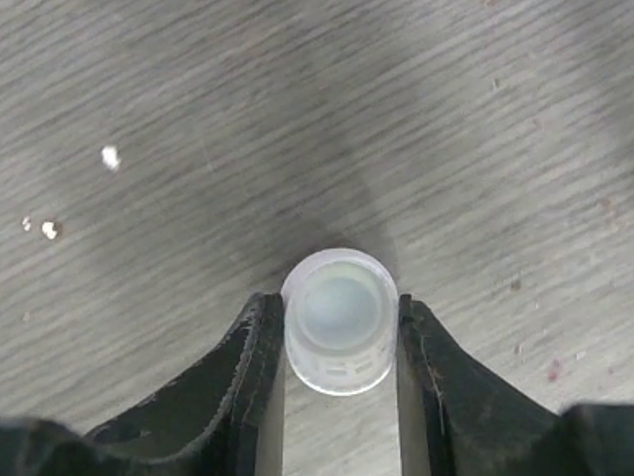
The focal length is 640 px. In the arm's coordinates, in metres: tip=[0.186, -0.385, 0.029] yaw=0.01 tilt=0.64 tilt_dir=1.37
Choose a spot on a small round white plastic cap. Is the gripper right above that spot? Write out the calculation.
Small round white plastic cap: pixel (342, 293)
Going straight down, the gripper lands at: (341, 317)
Offset right in the image ≈ 0.001 m
Offset up in the image ≈ 0.005 m
Image right, in the arm's axes = (cos(yaw), sin(yaw)) = (cos(0.01), sin(0.01)) = (1.000, 0.010)
Image up, in the arm's axes = (-sin(yaw), cos(yaw)) = (-0.010, 1.000)
Move = offset right * image right + offset up * image up = 0.001 * (1.000, 0.010) + 0.005 * (-0.010, 1.000) = (0.001, 0.005) m
Goal = tip + move = (0.186, -0.385) + (0.001, 0.005) = (0.187, -0.380) m
Distance to move = sqrt(0.001^2 + 0.005^2) = 0.005 m
Lined up (within 0.02 m)? 0.005 < 0.02, so yes
